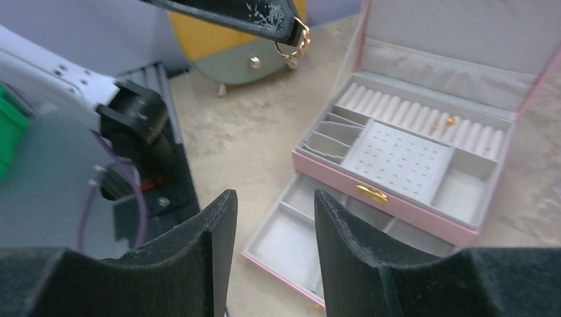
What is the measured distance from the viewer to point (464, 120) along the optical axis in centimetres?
41.5

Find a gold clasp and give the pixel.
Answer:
(373, 194)

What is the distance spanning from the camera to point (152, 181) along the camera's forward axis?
0.491 m

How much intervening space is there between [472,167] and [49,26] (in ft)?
2.469

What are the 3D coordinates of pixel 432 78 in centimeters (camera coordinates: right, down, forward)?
(20.9, -11.0, 42.7)

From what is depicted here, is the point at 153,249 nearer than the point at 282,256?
Yes

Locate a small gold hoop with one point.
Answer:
(295, 46)

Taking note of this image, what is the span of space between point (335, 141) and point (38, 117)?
0.623 metres

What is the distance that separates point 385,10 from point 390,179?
8.98 inches

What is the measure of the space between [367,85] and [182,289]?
45.4 cm

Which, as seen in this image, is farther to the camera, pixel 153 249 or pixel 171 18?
pixel 171 18

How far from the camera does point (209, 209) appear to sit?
0.376 ft

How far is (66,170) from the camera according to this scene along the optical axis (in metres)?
0.536

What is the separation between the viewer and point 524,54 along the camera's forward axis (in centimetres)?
35.8

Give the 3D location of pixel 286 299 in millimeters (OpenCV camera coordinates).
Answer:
(7, 172, 372)

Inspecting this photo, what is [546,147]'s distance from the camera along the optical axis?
0.451 meters

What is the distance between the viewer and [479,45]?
1.239ft

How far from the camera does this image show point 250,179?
0.485 m

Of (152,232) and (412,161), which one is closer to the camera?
(412,161)
